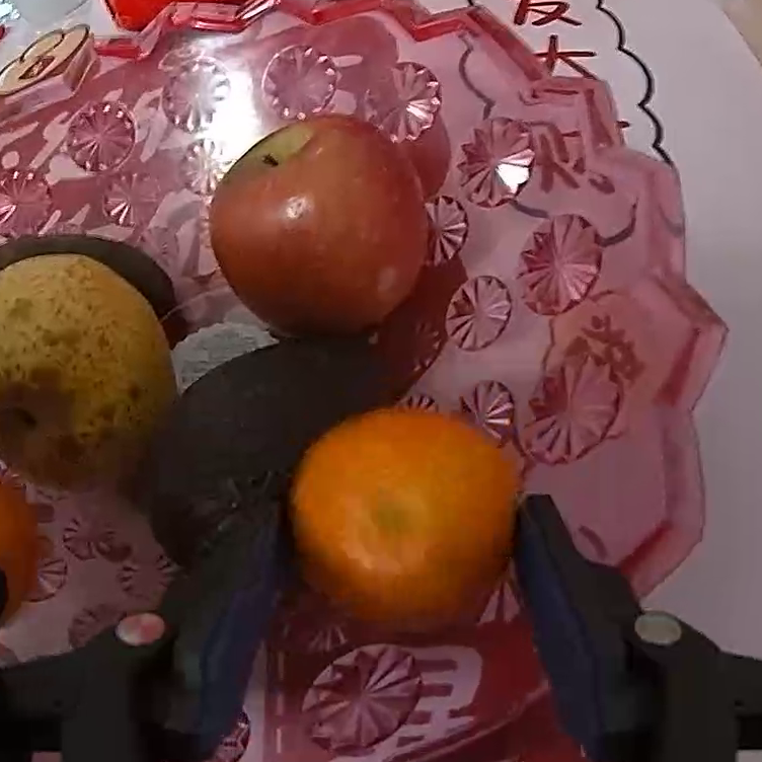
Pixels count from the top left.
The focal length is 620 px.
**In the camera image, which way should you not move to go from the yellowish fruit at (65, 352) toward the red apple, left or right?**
Left

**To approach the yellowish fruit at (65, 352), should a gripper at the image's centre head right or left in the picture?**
Left

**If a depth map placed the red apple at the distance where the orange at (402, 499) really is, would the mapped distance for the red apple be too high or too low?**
Too low

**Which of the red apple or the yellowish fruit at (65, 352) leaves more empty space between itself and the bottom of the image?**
The red apple

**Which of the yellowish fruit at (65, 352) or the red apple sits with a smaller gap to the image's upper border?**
The red apple

